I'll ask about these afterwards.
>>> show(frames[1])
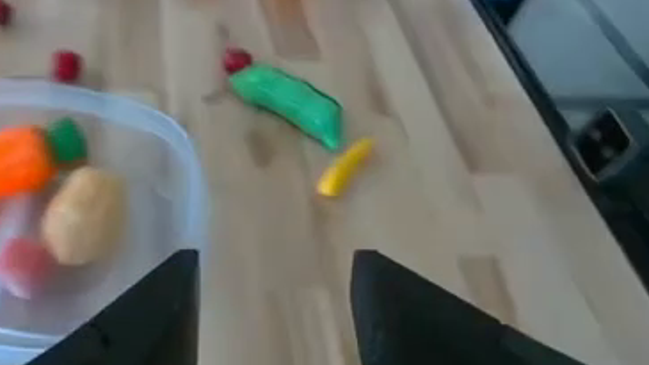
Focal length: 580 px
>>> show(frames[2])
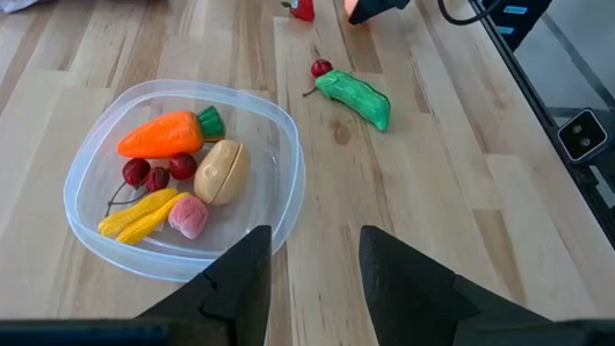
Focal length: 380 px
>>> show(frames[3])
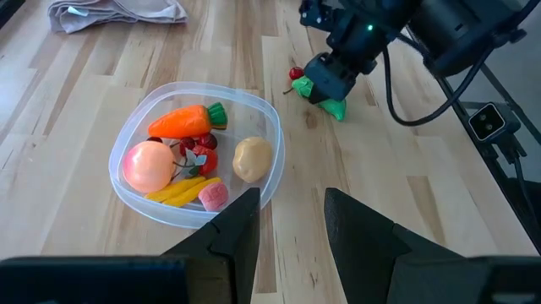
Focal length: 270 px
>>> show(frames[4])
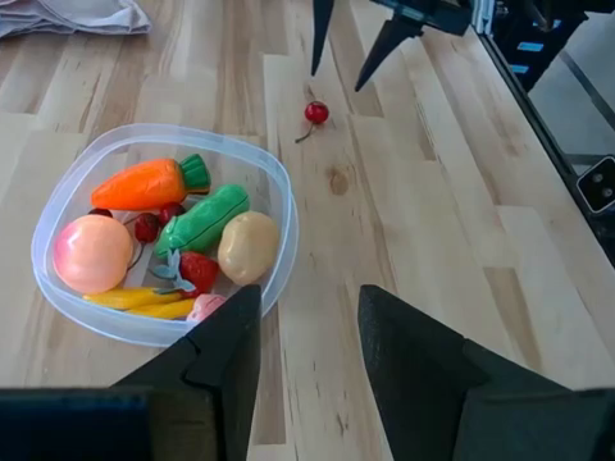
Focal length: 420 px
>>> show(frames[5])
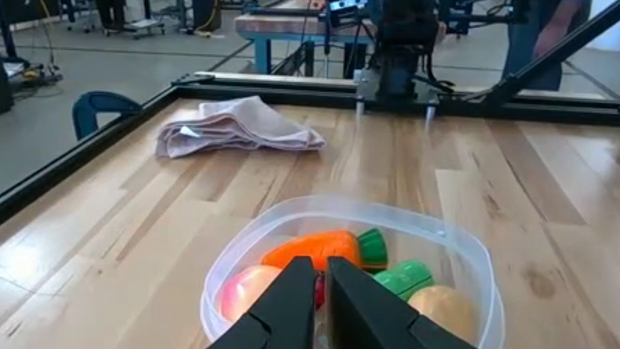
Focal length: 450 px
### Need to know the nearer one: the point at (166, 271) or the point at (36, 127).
the point at (166, 271)

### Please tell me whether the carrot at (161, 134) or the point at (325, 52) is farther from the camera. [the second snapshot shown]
the point at (325, 52)

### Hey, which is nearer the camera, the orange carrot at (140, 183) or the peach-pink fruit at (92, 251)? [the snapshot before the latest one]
the peach-pink fruit

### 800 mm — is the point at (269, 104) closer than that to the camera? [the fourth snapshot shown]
yep

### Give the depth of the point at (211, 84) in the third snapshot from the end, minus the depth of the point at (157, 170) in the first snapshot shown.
60 mm

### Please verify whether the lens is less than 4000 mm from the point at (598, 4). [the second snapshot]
yep

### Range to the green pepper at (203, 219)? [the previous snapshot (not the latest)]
~312 mm

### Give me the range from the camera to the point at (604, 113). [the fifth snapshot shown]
~698 mm

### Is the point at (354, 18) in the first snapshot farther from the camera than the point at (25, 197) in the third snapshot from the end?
yep

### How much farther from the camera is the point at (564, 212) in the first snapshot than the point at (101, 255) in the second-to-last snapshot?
169 mm

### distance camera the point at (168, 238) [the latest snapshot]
~395 mm

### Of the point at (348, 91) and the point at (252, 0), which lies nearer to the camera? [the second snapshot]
the point at (348, 91)

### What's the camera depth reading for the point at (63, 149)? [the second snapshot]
~333 mm

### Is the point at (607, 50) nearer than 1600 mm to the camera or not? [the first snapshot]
nope

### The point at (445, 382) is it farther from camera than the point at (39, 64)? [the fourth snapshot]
nope

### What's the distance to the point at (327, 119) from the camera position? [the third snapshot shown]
~408 mm

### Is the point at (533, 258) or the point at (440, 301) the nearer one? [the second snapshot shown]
the point at (440, 301)

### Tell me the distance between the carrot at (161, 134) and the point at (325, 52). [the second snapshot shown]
~256 mm

